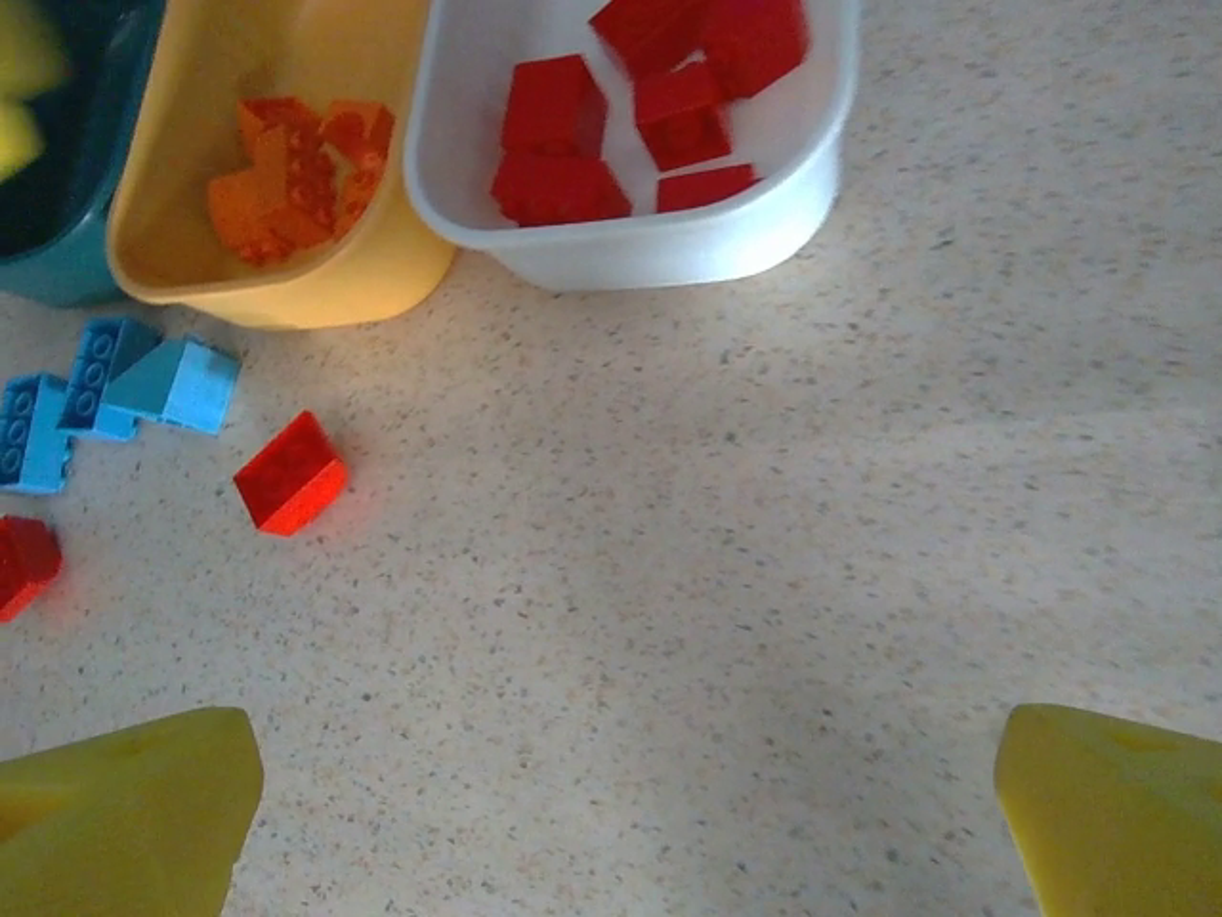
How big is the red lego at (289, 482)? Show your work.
True size ≈ 4.8 cm
Endpoints: (253, 517), (331, 444)
Size in pixels = √((331 - 253)² + (517 - 444)²) = 107 px
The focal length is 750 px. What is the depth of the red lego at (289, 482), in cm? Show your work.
Distance = focal length · true size / size in pixels = 750 · 4.8 / 107 = 33.6 cm
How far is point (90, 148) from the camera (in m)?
0.47
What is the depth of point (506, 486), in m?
0.31
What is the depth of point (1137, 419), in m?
0.23
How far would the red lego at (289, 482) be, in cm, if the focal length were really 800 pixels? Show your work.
Distance = focal length · true size / size in pixels = 800 · 4.8 / 107 = 35.9 cm
